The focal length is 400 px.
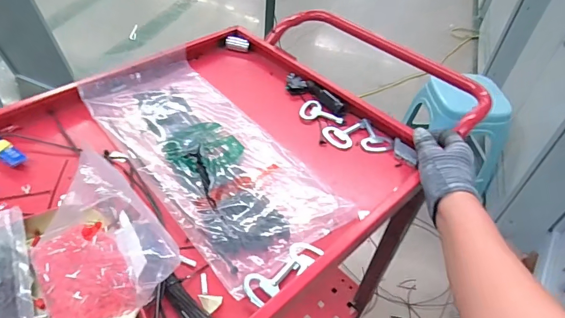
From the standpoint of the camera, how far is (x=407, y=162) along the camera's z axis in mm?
517

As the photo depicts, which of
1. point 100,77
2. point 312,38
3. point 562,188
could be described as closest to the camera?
point 100,77

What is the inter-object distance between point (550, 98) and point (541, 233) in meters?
0.45

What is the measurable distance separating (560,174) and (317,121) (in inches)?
42.94

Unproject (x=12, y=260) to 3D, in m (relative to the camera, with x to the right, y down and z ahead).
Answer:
(-0.234, 0.088, 0.347)

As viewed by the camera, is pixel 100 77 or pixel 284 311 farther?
pixel 284 311

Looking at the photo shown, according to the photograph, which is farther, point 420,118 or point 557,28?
point 420,118

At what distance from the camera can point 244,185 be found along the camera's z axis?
460mm

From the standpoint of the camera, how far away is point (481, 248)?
14.03 inches

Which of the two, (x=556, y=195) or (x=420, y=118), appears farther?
(x=420, y=118)

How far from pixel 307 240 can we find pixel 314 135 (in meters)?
0.18

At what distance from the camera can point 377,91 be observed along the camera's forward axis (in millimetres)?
2302

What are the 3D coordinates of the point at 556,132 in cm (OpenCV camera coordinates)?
(86.3, -8.3, 126.0)

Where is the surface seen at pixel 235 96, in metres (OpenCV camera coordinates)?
(-0.071, -0.096, 0.613)

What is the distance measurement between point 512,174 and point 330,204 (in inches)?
51.28

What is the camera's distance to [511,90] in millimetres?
1677

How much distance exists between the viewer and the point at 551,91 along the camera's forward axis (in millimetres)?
1341

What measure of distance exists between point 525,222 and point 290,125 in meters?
1.21

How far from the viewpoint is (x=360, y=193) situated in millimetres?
475

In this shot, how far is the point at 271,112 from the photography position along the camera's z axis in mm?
588

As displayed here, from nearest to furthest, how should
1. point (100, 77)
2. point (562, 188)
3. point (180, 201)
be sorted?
point (180, 201) → point (100, 77) → point (562, 188)

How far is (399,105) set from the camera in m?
2.24

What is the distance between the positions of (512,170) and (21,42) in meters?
2.35
